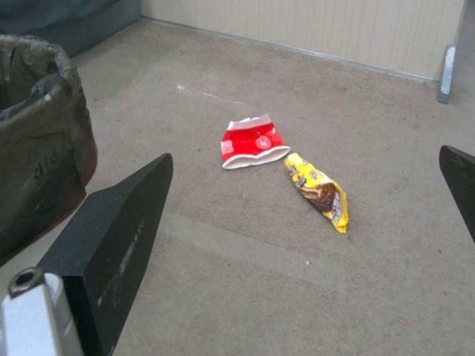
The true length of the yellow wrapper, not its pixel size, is 19 cm.
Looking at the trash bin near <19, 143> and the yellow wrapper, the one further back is the yellow wrapper.
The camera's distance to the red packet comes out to 85 cm.
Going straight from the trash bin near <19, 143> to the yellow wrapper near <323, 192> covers 53 cm.
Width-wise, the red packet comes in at 15 cm.
